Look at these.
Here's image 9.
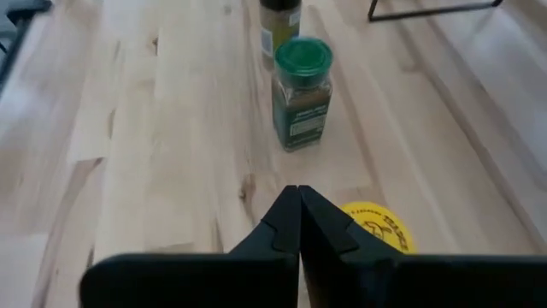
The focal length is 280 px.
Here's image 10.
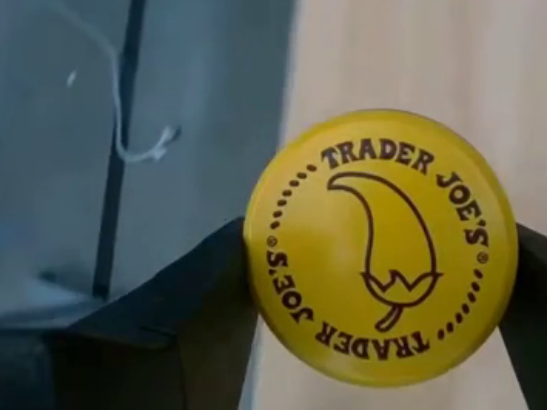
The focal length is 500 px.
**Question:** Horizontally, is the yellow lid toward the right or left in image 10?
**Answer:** right

